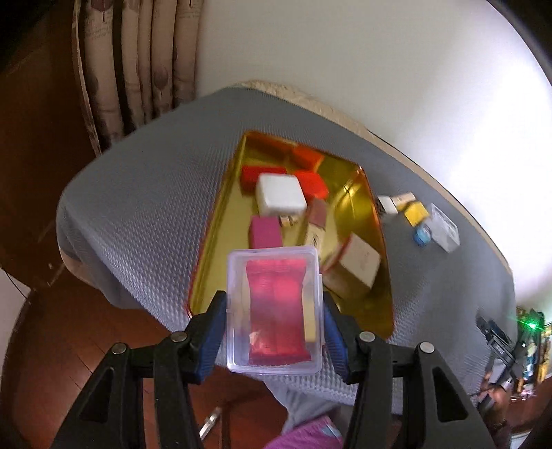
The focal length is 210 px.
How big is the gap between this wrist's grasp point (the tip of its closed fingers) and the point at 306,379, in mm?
119

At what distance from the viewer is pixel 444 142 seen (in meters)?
0.410

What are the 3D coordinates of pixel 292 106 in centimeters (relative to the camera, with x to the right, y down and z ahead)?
(4.5, -32.2, 45.3)

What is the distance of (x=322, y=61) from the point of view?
1.385 feet

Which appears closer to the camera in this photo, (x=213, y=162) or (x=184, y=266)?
(x=184, y=266)

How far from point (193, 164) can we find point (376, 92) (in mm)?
504

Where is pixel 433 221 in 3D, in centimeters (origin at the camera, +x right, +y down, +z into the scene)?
(28.7, -2.7, 30.6)

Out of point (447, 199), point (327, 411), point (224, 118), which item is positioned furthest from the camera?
point (447, 199)

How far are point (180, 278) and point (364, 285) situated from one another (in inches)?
6.98

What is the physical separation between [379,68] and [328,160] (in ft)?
1.269

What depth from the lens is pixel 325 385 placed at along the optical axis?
6.85 inches

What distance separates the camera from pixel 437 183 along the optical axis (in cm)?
46.1

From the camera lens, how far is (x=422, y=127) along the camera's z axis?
422 mm

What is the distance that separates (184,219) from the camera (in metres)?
0.229

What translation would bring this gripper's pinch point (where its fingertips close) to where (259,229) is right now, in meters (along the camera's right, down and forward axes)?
(-0.015, -0.042, 0.087)

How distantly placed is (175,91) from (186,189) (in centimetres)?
60.7

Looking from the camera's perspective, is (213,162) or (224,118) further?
(224,118)

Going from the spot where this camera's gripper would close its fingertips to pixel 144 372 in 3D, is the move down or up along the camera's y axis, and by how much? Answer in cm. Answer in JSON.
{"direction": "down", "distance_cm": 1.9}

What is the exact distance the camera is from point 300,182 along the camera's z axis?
272 millimetres

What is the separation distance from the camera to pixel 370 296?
20.0cm

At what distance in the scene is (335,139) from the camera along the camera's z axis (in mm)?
410

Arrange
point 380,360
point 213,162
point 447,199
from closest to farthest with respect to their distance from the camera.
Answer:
1. point 380,360
2. point 213,162
3. point 447,199

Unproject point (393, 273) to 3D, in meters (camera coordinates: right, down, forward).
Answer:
(0.169, 0.052, 0.265)

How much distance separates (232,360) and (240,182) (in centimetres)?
21.8

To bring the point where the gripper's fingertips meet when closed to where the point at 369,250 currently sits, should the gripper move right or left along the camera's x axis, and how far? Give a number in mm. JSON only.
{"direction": "right", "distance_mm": 95}

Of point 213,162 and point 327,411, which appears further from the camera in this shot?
point 213,162

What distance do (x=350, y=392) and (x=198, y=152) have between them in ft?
1.224
